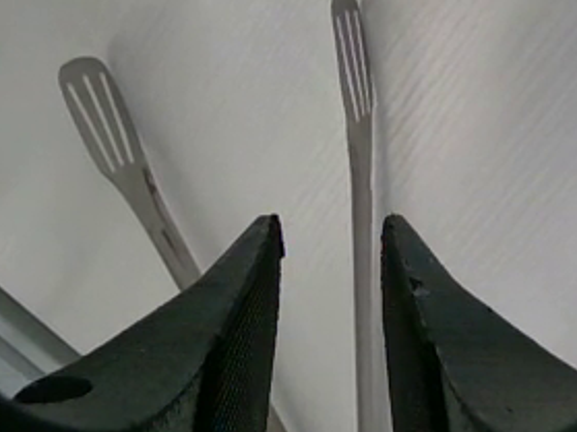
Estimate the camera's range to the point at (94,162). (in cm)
40 centimetres

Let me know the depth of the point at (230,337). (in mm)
93 millimetres

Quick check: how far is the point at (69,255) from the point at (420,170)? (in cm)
19 centimetres

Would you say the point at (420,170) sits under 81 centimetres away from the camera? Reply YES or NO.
YES

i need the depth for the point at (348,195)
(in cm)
37 centimetres

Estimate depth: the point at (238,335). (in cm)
10 centimetres

